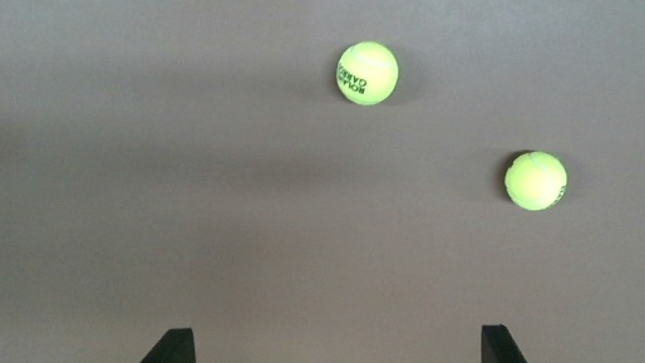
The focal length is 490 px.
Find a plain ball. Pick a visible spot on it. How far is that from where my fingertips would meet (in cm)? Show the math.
Where the fingertips would meet: pixel (338, 334), depth ≈ 16.4 cm
Plain ball: pixel (537, 178), depth ≈ 53.9 cm
Forward = object depth - fingertip depth = 53.9 - 16.4 = 37.5 cm
Right of the fingertips ≈ 19.6 cm
Down from the fingertips ≈ -3.6 cm
Distance = √(forward² + right² + down²) = √(37.5² + 19.6² + (-3.6)²) = 42.5 cm
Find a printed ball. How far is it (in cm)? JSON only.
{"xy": [368, 74], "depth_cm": 51.1}
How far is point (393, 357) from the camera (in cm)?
66.5
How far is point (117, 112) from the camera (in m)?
0.590
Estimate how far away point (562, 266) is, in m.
0.626
